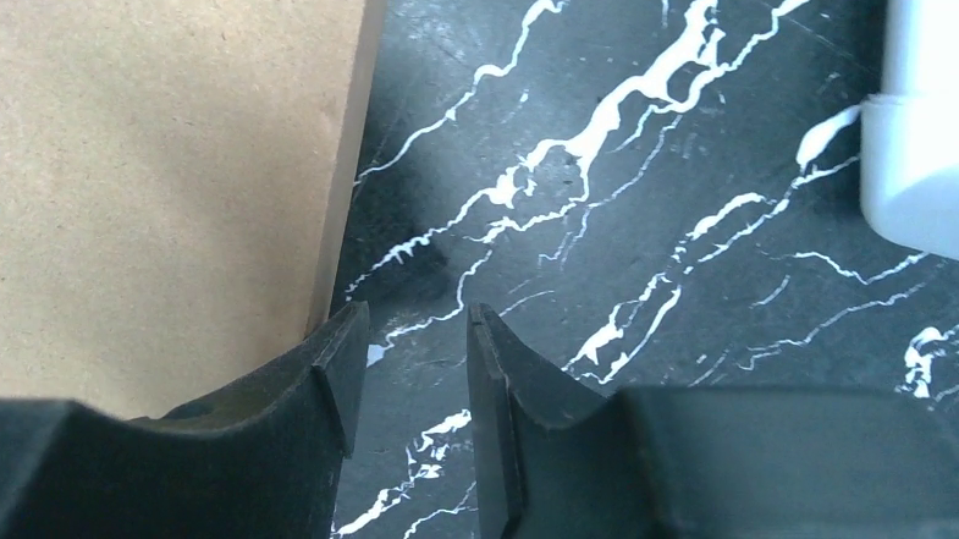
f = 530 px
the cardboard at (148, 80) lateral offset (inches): left by 2.8
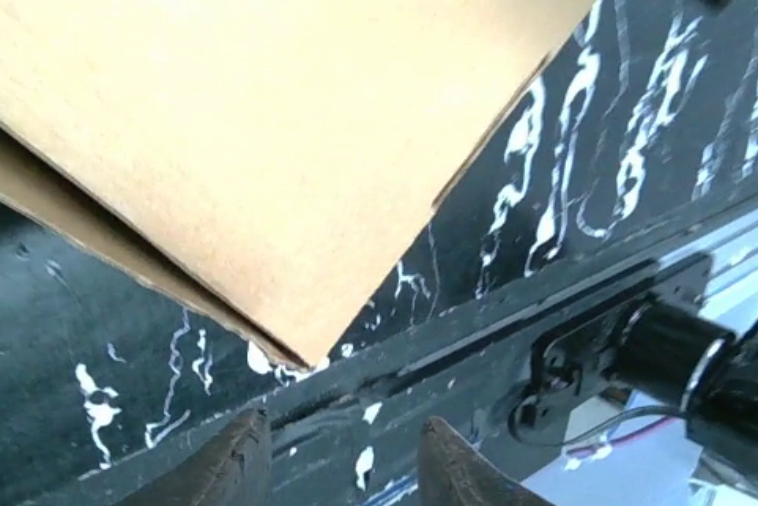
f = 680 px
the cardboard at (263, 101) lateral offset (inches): left by 0.7
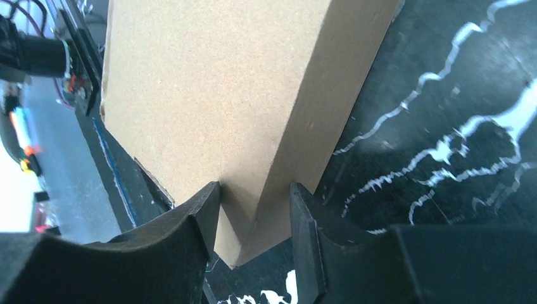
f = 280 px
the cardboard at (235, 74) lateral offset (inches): left by 0.3
